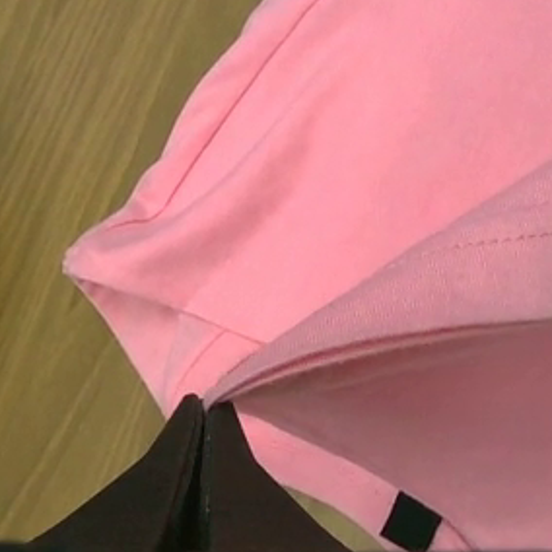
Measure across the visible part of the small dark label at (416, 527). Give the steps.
Real size ~ 1.6 cm
Edges: (389, 514), (435, 536)
Size in the image = sqrt((435 - 389)**2 + (536 - 514)**2) = 51 px
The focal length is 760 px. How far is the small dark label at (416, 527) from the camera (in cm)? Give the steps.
Depth = focal length * real size / size in the image = 760 * 1.6 / 51 = 23.8 cm
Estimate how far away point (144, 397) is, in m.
0.313
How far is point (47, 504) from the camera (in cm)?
33.7
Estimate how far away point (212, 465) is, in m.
0.104
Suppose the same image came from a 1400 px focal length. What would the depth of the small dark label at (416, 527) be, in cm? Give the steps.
Depth = focal length * real size / size in the image = 1400 * 1.6 / 51 = 43.9 cm
